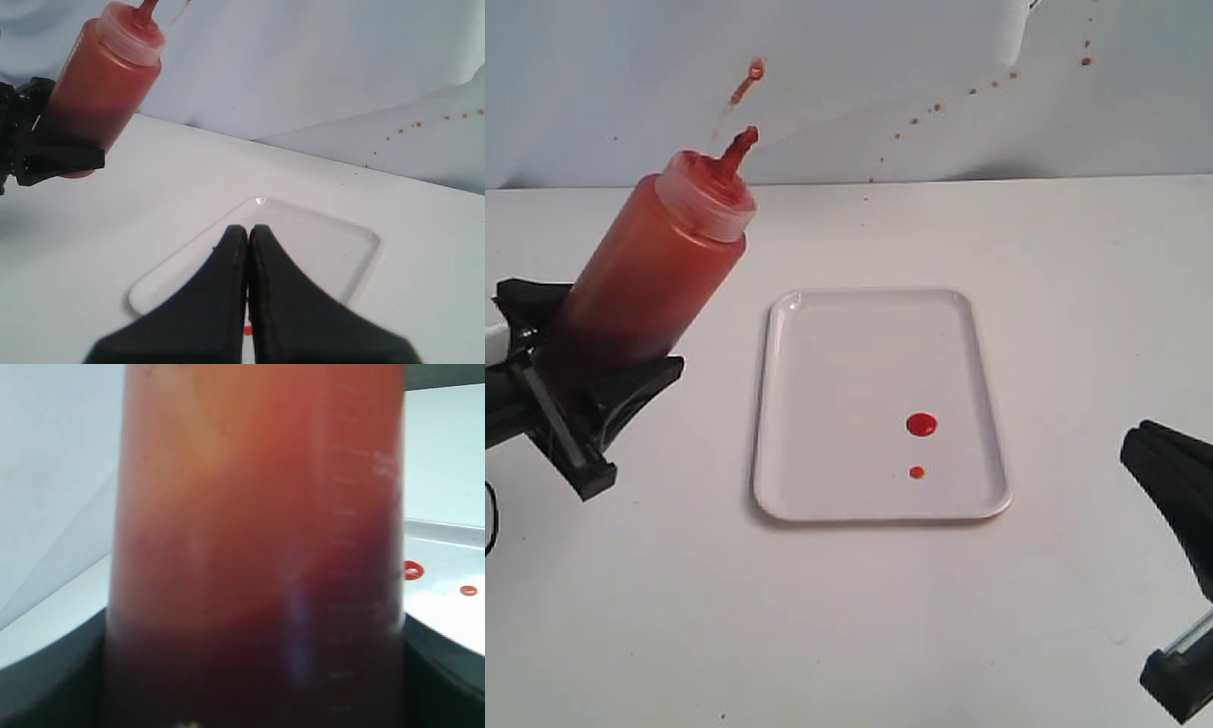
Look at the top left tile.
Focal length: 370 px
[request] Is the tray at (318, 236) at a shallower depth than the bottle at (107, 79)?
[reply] no
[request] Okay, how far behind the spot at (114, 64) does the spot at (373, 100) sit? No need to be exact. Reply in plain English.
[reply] Taking the spot at (114, 64) as the reference, the spot at (373, 100) is farther away by 347 millimeters.
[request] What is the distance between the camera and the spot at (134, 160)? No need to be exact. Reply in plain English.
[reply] The camera depth at the spot at (134, 160) is 687 millimeters.
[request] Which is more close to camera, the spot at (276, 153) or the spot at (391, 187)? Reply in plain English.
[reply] Between the spot at (276, 153) and the spot at (391, 187), the lens is nearest to the spot at (391, 187).
